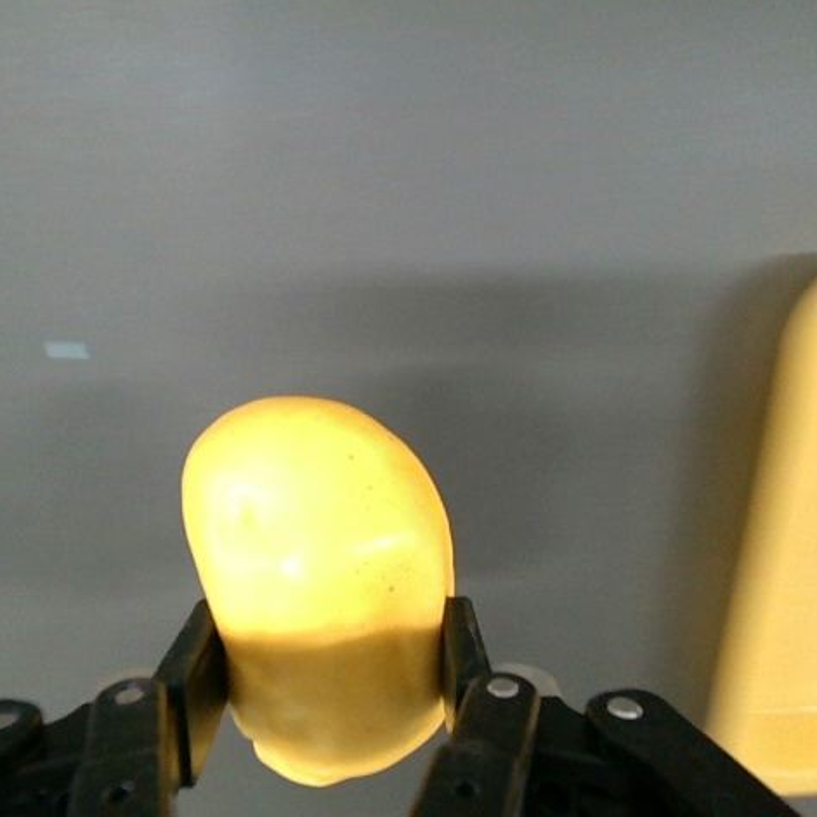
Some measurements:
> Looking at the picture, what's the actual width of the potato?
About 5.2 cm
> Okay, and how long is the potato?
About 8.0 cm
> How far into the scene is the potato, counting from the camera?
About 12.5 cm
